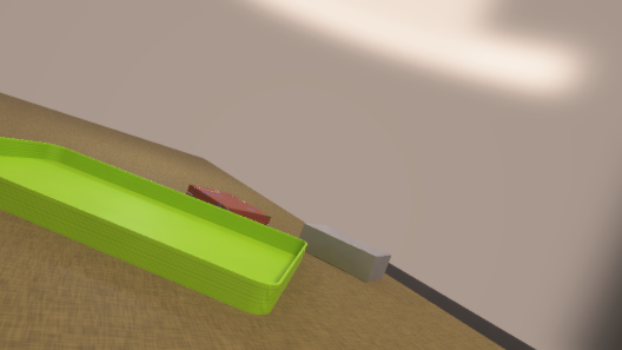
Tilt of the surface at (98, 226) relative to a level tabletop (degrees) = 90 deg
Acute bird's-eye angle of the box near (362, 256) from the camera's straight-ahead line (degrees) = 60 deg
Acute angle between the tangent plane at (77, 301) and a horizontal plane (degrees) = 0 deg
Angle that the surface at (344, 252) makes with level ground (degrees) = 90 deg
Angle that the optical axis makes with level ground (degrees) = 1 deg
